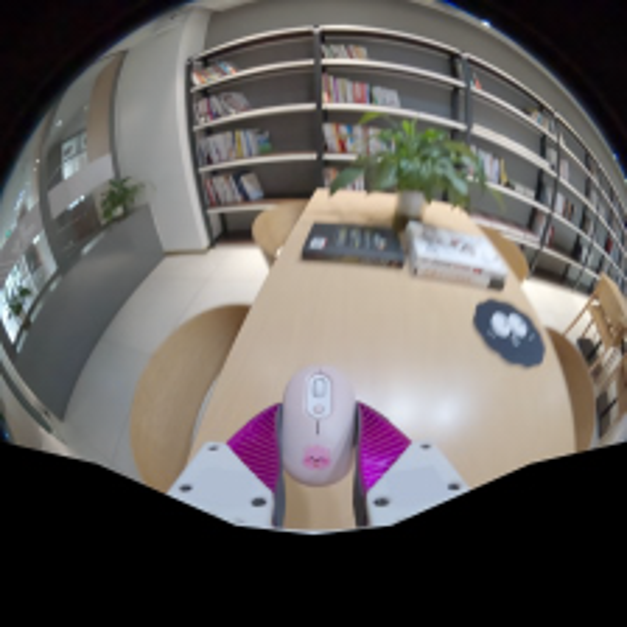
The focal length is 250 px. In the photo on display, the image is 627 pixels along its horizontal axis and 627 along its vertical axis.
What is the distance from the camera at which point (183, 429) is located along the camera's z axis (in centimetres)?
41.3

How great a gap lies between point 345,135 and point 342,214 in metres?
1.22

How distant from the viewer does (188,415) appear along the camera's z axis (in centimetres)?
44.2

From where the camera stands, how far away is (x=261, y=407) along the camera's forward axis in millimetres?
327

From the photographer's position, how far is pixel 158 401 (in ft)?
1.29

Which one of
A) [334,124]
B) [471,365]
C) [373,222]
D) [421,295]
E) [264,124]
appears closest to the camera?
[471,365]

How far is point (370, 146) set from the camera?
153.1cm

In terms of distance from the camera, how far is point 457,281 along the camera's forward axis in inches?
20.49

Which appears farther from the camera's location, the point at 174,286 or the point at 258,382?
the point at 174,286

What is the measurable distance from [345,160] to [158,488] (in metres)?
2.25

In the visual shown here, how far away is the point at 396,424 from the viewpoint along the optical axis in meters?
0.30

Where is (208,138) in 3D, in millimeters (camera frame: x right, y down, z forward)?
(-925, -1525, 1576)

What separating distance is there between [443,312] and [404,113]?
1662 millimetres

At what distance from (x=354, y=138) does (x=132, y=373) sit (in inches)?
90.93

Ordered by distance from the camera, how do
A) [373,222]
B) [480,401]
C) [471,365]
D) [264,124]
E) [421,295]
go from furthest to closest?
[264,124]
[373,222]
[421,295]
[471,365]
[480,401]

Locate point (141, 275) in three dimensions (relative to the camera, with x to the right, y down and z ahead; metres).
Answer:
(-1.722, -0.369, 1.972)

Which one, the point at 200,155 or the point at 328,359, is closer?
the point at 328,359

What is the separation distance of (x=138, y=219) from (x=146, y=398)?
7.364 feet

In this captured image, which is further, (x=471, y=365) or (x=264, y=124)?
(x=264, y=124)

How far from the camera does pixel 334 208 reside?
34.00 inches

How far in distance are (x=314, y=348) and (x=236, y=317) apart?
228 millimetres

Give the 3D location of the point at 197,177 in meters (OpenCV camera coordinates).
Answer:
(-1.043, -1.206, 1.759)

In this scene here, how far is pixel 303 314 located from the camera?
18.16 inches
